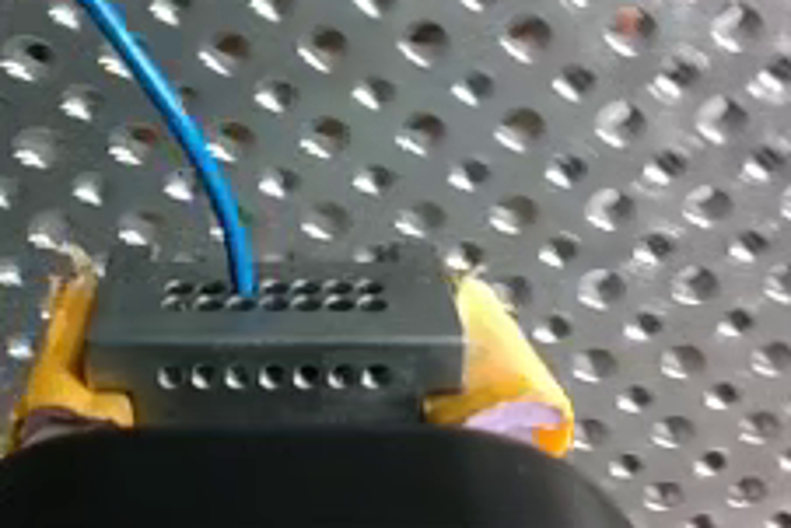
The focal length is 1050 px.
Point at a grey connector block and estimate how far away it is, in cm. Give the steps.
Location: (327, 351)
Endpoints: (88, 338), (459, 334)
Size in the image = sqrt((459 - 88)^2 + (338 - 334)^2) = 371 px
Actual size: about 4.3 cm
Distance from the camera = focal length * actual size / size in the image = 1050 * 4.3 / 371 = 12.2 cm
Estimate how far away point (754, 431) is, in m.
0.252
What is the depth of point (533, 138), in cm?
22.1
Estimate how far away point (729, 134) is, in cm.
21.9
